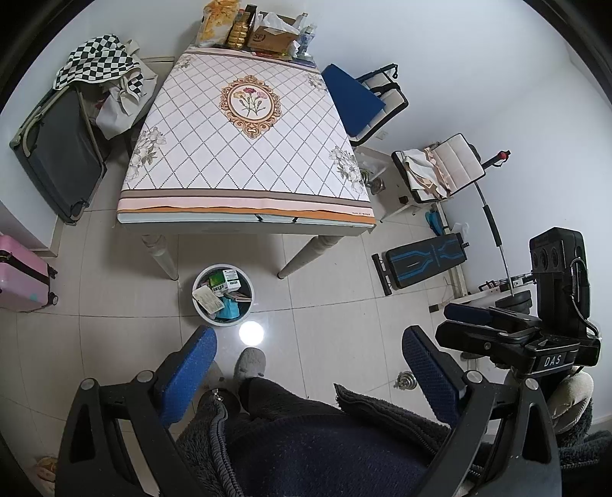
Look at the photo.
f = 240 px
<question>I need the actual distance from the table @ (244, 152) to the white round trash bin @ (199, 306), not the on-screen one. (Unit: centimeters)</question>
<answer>58 cm</answer>
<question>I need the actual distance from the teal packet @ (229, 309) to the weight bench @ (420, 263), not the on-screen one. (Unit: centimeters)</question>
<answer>138 cm</answer>
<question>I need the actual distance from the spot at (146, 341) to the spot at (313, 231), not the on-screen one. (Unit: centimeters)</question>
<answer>92 cm</answer>
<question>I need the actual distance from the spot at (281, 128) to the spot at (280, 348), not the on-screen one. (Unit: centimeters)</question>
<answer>100 cm</answer>
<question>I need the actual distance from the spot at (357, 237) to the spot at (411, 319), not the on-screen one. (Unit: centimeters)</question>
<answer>74 cm</answer>
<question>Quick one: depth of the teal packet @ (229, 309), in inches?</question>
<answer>35 in</answer>
